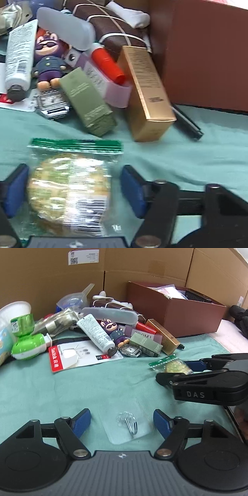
The spot at pixel [204, 180] has a depth from the camera of 176 mm.
Of the spot at pixel [133, 45] and the spot at pixel [89, 154], the more distant from the viewpoint is the spot at pixel [133, 45].
Between the cracker at pixel [70, 190] and the brown box at pixel [240, 69], the greater distance from the camera belongs to the brown box.
The spot at pixel [32, 73] sits 225 mm from the camera.
